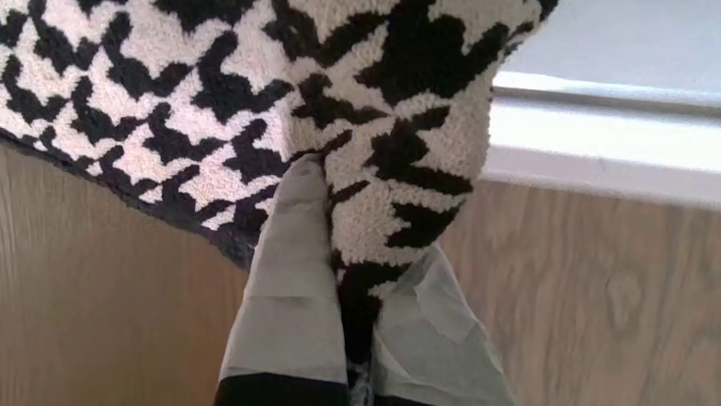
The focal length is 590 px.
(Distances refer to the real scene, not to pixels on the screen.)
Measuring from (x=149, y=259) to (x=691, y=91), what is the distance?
297mm

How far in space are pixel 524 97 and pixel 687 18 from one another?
0.178 ft

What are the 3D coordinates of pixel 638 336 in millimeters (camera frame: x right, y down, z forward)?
(136, 66, 311)

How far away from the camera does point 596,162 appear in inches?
8.88

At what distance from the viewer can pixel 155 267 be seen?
0.364 m

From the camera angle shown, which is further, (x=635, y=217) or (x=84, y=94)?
(x=635, y=217)

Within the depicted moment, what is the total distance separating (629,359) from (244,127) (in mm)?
258

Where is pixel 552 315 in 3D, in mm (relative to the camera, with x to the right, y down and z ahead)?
(97, 58, 317)

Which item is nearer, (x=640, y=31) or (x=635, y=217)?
(x=640, y=31)

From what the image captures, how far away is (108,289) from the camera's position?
1.240ft

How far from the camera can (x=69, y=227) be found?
1.217 feet

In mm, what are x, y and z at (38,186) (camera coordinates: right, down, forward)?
(-215, -11, 368)

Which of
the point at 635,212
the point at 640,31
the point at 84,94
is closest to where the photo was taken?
the point at 84,94

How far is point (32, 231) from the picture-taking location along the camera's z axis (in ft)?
1.243

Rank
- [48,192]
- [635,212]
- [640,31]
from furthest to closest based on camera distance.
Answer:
[48,192] > [635,212] > [640,31]

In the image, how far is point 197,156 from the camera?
0.151 metres

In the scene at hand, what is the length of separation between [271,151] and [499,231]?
7.61 inches

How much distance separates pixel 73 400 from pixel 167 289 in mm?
138

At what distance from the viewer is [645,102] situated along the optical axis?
8.51 inches

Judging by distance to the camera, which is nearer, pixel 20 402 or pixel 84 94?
pixel 84 94

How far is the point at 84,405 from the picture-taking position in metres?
0.413

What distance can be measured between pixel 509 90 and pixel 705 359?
0.599 feet

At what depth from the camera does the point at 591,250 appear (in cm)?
30.3
